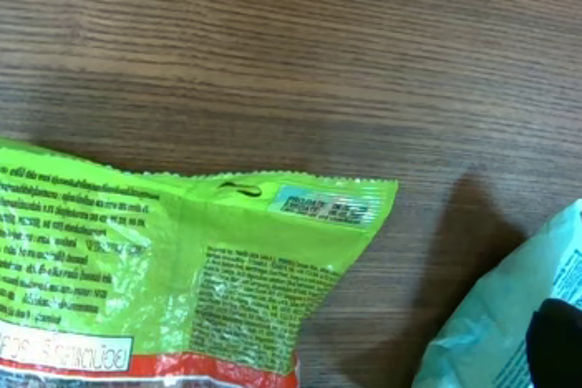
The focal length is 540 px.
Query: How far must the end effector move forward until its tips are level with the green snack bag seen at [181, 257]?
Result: approx. 7.4 cm
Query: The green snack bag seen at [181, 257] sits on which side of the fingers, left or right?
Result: left
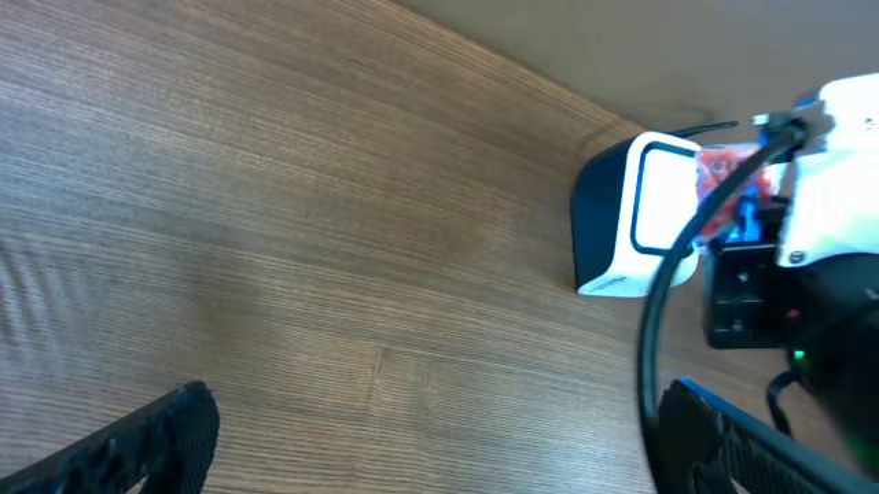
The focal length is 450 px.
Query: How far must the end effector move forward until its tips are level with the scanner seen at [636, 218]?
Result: approx. 23.8 cm
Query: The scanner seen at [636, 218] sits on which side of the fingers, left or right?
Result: right
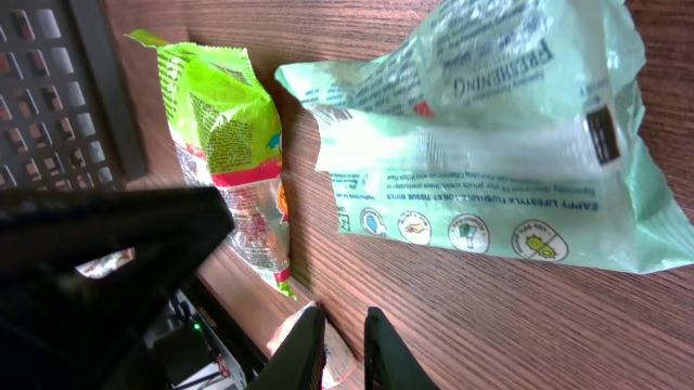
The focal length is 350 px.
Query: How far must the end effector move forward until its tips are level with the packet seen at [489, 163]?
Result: approx. 1.4 cm
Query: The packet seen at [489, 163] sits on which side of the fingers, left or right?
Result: right
